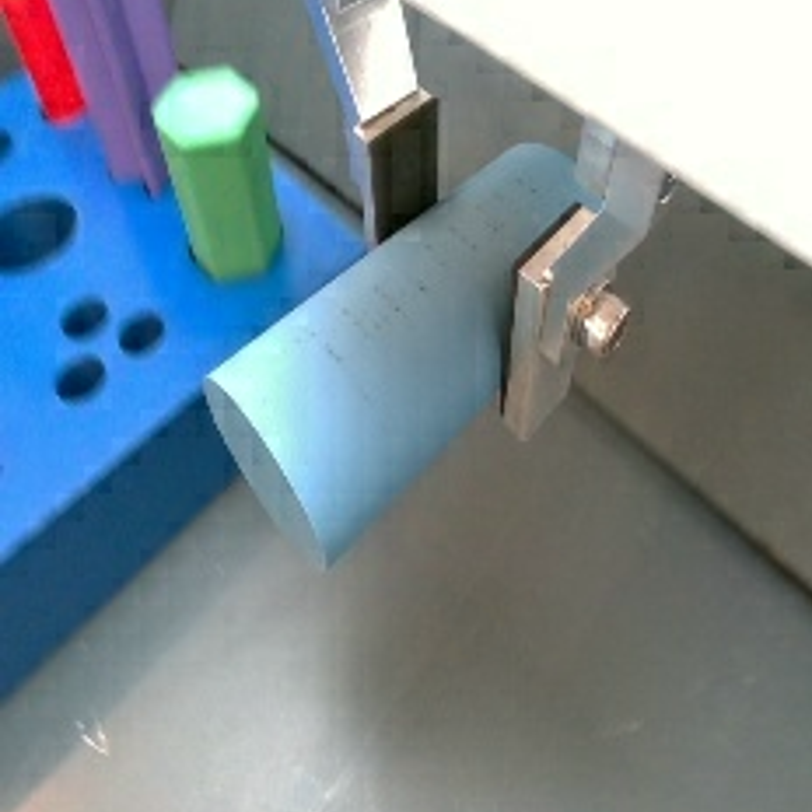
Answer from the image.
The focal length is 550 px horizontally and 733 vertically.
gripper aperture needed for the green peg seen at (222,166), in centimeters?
About 3.8 cm.
